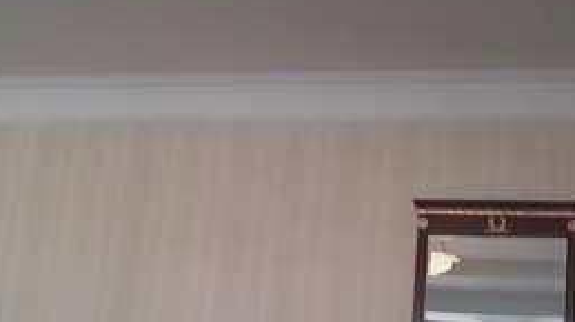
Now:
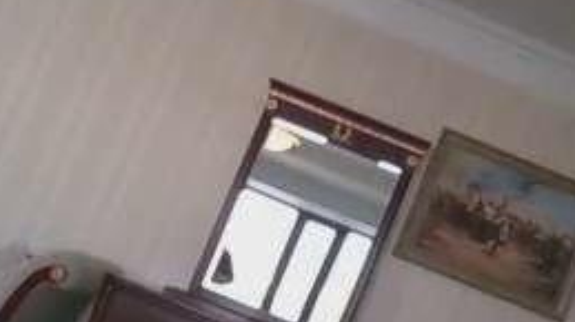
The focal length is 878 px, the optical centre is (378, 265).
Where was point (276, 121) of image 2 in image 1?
[432, 238]
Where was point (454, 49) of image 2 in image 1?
[573, 109]
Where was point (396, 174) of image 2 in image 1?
[562, 247]
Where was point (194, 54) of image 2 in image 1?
[337, 206]
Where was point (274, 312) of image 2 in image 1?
out of view
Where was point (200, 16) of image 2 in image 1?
[332, 170]
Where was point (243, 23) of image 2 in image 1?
[371, 162]
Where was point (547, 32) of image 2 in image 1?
out of view
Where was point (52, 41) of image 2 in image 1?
[212, 241]
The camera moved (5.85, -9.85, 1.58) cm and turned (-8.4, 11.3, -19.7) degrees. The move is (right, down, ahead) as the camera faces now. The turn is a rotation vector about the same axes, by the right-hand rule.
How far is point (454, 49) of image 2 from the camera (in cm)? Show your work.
In image 1: (573, 109)
Lens distortion: small
Corrected for the turn = (573, 109) rotated by (8.4, -11.3, 19.7) degrees = (466, 28)
Disparity in y = 28 - 49 = -21 px
Pixels from centre = 28 - 265 = -237 px
Depth = (focal length * move down - pixels from centre * move ahead) / disparity = (878 * (-9.85) - (-237) * 1.58) / (-21) = (-8648.3 - (-374.46)) / (-21) = -8273.84 / (-21) = 394.0 cm
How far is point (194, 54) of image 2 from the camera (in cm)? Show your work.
In image 1: (337, 206)
Lens distortion: small
Corrected for the turn = (337, 206) rotated by (8.4, -11.3, 19.7) degrees = (206, 32)
Disparity in y = 32 - 54 = -22 px
Pixels from centre = 32 - 265 = -233 px
Depth = (focal length * move down - pixels from centre * move ahead) / disparity = (878 * (-9.85) - (-233) * 1.58) / (-22) = (-8648.3 - (-368.14)) / (-22) = -8280.16 / (-22) = 376.4 cm
